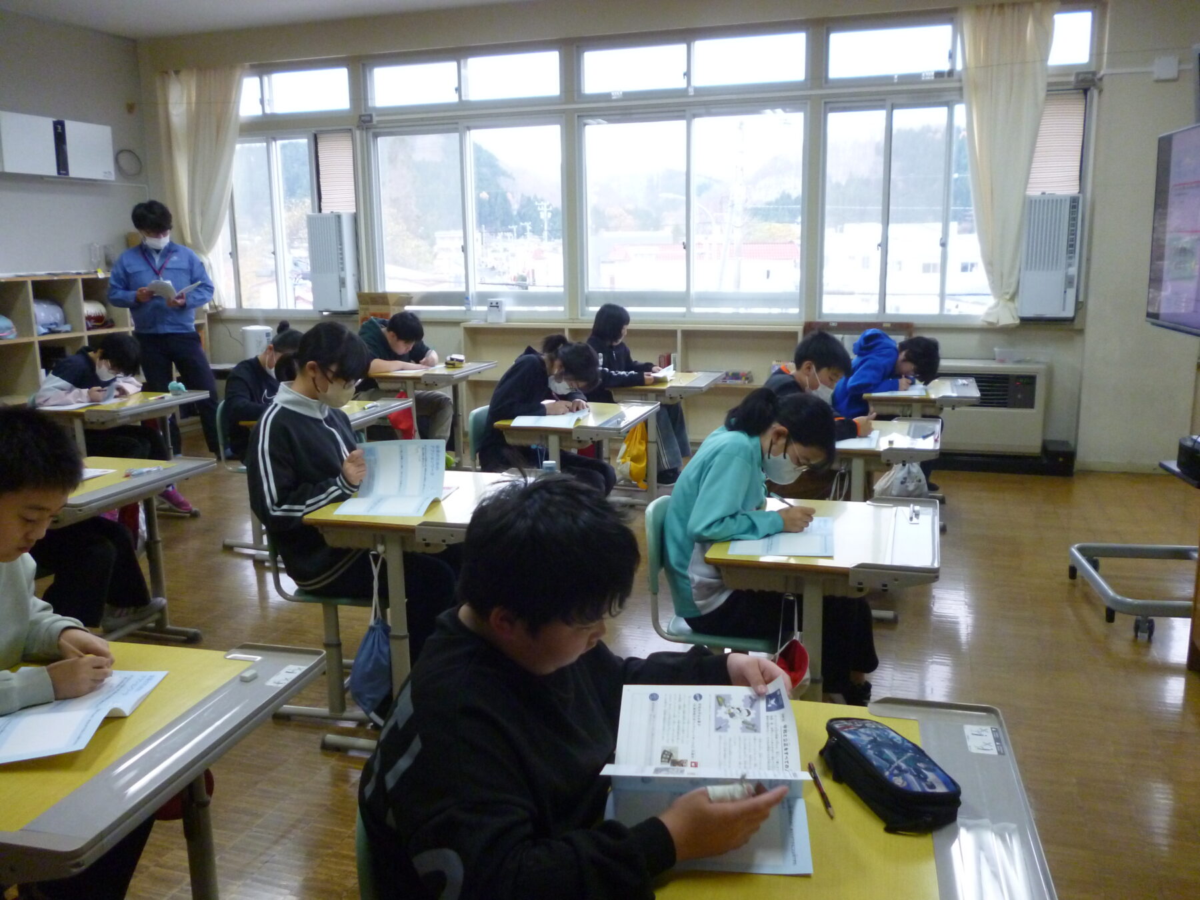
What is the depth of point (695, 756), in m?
1.216
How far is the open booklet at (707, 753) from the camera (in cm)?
127.4
